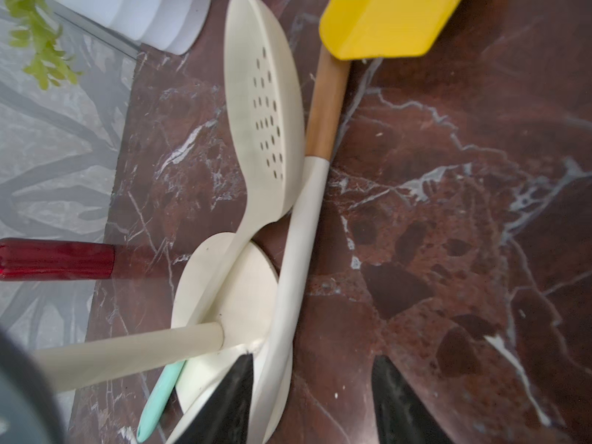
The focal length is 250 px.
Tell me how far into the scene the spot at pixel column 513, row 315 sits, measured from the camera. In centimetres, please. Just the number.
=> 8.3
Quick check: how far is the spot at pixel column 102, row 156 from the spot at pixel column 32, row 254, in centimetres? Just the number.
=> 22.1
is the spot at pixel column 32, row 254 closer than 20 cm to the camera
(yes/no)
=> No.
